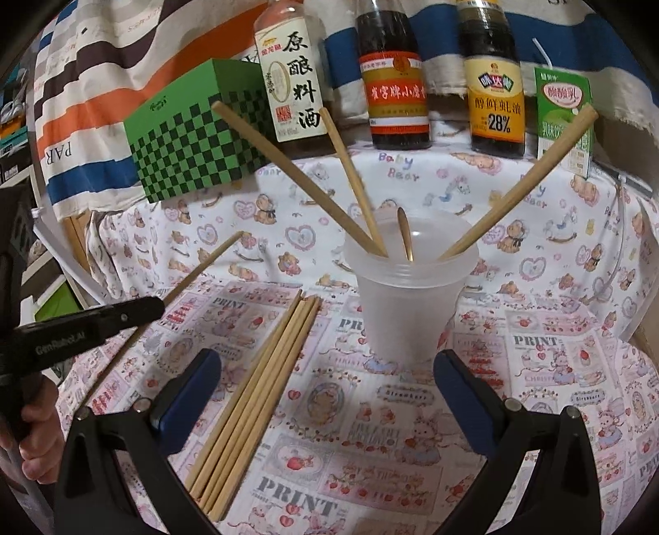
How far from the point at x=155, y=268 is the translucent plastic cup near x=409, y=296, in centimeters? -> 42.9
Range to the printed tablecloth near x=370, y=432, in centimeters? -> 15.0
Which one is less deep in the scene, the point at x=390, y=74 or the translucent plastic cup near x=409, y=296? -> translucent plastic cup near x=409, y=296
So which is further, the point at x=127, y=398 or the point at x=433, y=423? -> point at x=127, y=398
i need the depth for the point at x=310, y=378
Measure in centimeters. -> 19.7
Which of these is closer to the viewer: the point at x=155, y=268 or the point at x=262, y=72? -> point at x=262, y=72
How much distance separates the camera from the point at x=466, y=89, in centimeters? -> 17.0
